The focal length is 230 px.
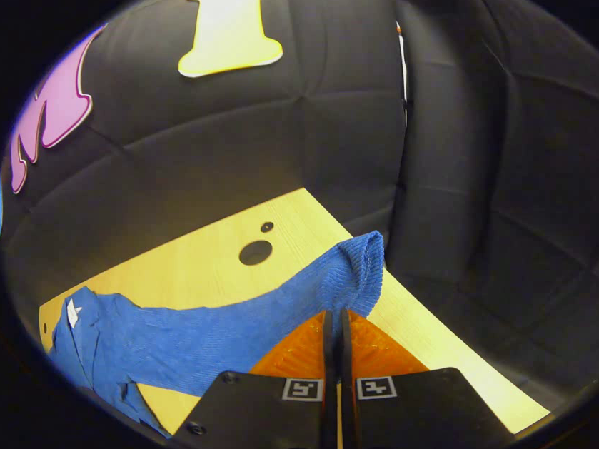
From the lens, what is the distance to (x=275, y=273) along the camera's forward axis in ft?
0.981

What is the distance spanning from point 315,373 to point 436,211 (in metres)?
0.585

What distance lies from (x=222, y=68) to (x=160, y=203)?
0.289m

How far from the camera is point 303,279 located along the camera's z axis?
24.6 cm

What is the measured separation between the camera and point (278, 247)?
0.342 m

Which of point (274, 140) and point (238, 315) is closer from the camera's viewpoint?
point (238, 315)

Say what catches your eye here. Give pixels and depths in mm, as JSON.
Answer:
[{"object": "sleeve", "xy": [270, 311], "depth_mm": 233}]

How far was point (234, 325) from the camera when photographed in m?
0.230

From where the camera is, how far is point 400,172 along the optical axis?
0.544m

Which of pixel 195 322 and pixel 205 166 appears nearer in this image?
pixel 195 322

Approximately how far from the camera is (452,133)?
399mm

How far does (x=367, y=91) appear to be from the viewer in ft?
1.245

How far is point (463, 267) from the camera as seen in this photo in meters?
0.533

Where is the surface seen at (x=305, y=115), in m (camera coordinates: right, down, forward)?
(0.004, -0.226, 0.375)

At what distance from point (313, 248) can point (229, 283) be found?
130 mm

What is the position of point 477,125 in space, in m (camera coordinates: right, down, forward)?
(0.386, -0.254, 0.346)

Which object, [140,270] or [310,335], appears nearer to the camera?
[310,335]

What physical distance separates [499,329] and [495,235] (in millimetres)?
393
